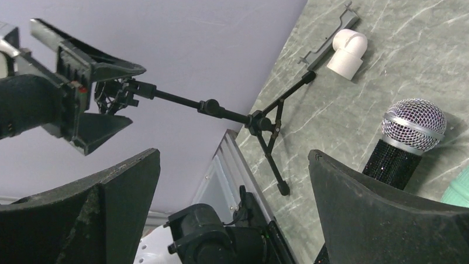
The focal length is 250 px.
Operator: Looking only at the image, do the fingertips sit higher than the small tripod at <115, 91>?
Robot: No.
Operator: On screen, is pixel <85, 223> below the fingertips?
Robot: Yes.
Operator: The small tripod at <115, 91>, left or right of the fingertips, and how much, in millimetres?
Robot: 181mm to the left.
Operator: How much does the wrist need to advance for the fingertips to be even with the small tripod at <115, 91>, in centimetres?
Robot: Approx. 18.9cm.
